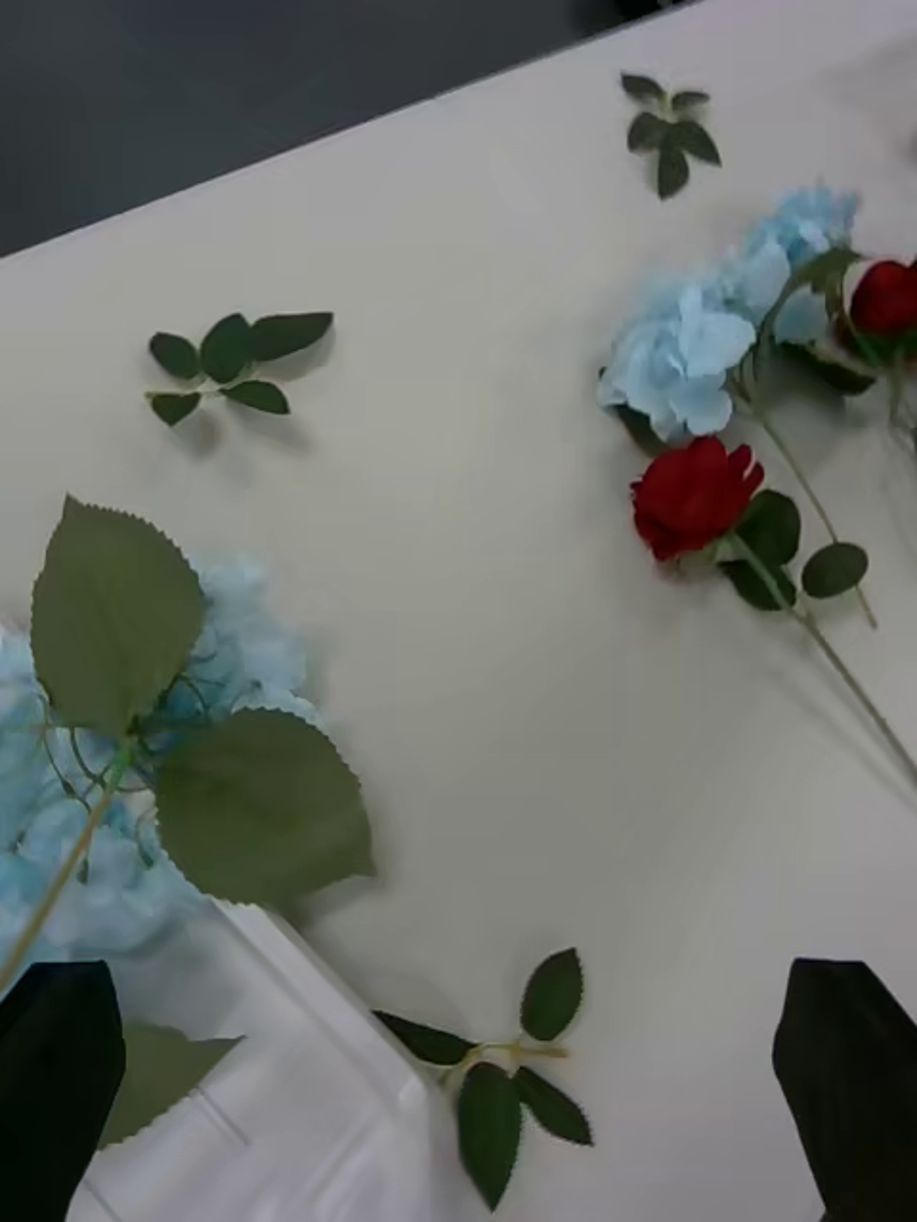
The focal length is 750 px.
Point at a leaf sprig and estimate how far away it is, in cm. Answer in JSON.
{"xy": [677, 128], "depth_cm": 68.7}
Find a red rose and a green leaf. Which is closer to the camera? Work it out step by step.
Red rose: at (692, 499), depth ≈ 46.3 cm
Green leaf: at (249, 804), depth ≈ 34.7 cm
Compare the depths: 34.7 < 46.3
Answer: green leaf
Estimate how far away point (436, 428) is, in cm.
50.4
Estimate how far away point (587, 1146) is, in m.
0.364
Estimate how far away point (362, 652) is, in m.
0.432
